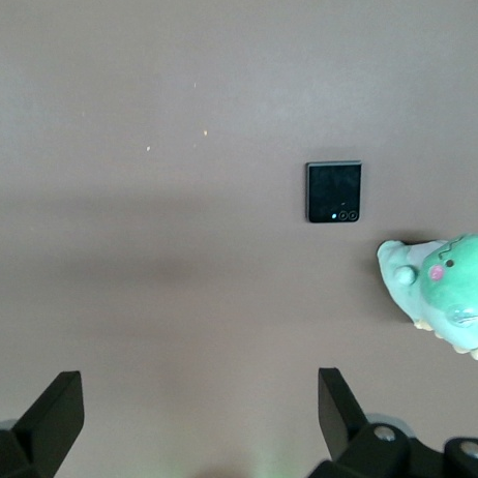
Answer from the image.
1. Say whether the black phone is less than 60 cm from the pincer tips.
yes
